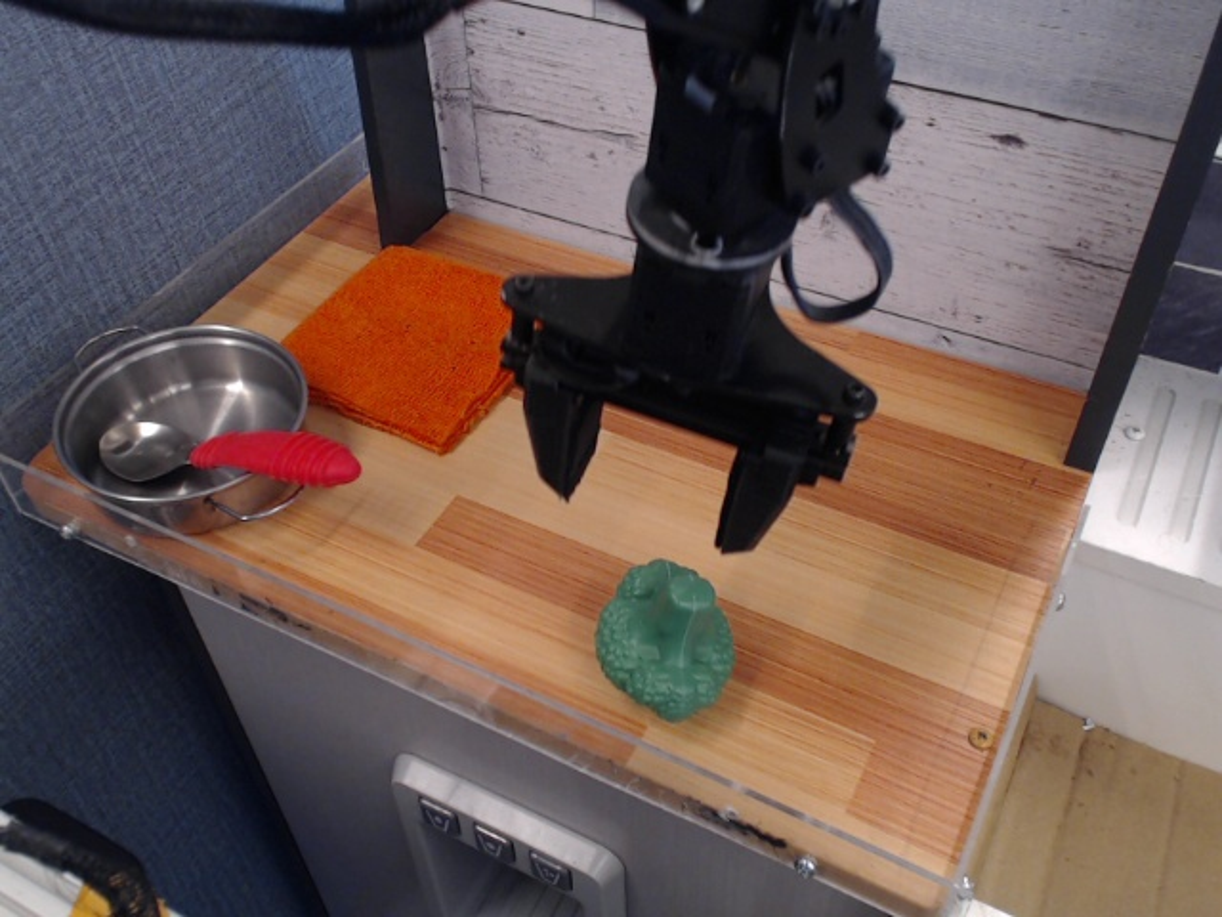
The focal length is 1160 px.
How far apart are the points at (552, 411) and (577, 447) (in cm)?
2.7
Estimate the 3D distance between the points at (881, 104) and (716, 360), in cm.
7.3
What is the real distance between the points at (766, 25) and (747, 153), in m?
0.035
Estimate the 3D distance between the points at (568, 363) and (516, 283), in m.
0.025
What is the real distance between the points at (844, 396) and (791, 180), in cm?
7.1
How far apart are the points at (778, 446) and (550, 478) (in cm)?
7.5
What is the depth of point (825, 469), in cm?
31.2
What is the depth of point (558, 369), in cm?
31.2
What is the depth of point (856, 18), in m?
0.218
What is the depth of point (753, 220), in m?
0.258
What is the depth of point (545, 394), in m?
0.316
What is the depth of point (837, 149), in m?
0.246
